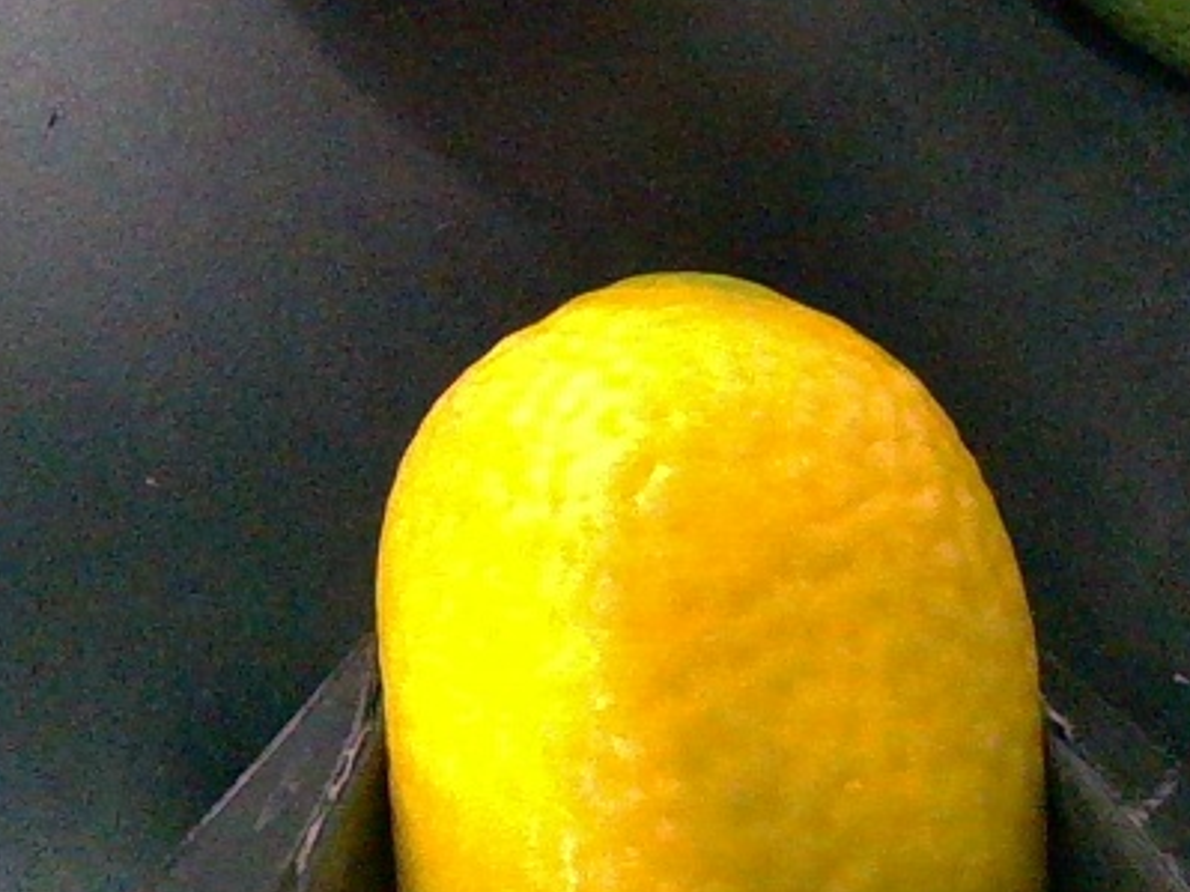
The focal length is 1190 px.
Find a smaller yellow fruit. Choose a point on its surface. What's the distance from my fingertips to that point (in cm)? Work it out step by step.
Where the fingertips would meet: at (687, 681), depth ≈ 10.0 cm
Smaller yellow fruit: at (705, 630), depth ≈ 7.4 cm
Ahead = object depth - fingertip depth = 7.4 - 10.0 = -2.6 cm
Right of the fingertips ≈ -0.1 cm
Down from the fingertips ≈ -0.9 cm
Total distance = sqrt(ahead^2 + right^2 + down^2) = sqrt((-2.6)^2 + (-0.1)^2 + (-0.9)^2) = 2.8 cm
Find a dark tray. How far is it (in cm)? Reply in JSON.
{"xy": [114, 129], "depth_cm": 15.4}
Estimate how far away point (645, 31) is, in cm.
16.7
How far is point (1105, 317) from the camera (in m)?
0.158
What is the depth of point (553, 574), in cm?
7.6
